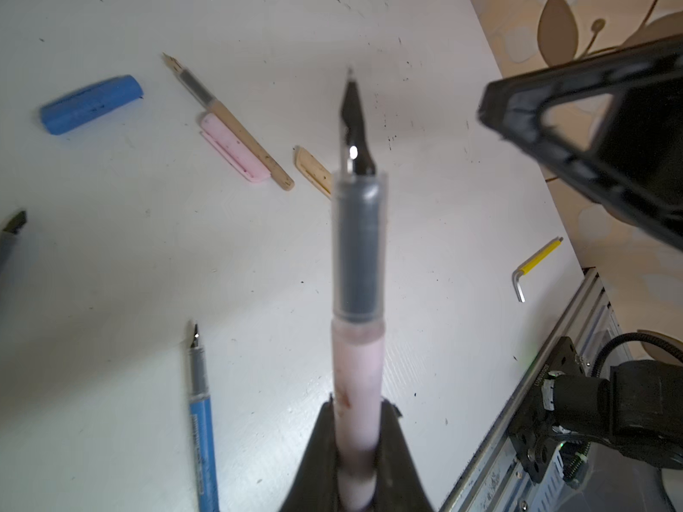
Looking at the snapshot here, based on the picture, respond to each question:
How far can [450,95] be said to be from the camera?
402 millimetres

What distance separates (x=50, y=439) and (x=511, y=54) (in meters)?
0.753

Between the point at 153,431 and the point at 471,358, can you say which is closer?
the point at 153,431

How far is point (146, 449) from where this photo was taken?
17.4 centimetres

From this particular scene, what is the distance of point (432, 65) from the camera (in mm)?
396

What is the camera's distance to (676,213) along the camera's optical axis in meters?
0.087

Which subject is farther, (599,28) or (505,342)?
(599,28)

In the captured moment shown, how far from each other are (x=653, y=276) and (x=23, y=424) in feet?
2.603

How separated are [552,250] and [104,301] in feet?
1.878

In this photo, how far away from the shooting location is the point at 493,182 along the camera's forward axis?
16.29 inches

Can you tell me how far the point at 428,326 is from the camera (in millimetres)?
297

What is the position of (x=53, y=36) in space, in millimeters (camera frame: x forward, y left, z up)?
(193, 182, 131)

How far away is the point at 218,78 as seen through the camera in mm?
240

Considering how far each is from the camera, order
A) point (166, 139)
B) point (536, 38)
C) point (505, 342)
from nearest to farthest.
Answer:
point (166, 139)
point (505, 342)
point (536, 38)

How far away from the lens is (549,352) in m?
0.399

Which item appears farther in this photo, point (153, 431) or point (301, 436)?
point (301, 436)

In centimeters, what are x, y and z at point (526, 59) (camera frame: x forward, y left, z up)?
(51.5, -34.7, 34.3)

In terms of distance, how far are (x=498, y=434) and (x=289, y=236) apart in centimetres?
30.9

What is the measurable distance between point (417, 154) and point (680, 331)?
587mm

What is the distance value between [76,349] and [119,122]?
0.448ft

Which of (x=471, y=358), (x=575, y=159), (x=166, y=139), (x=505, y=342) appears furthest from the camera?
(x=505, y=342)

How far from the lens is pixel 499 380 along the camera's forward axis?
1.101 ft

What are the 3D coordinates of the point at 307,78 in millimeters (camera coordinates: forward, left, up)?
(284, 32, 164)
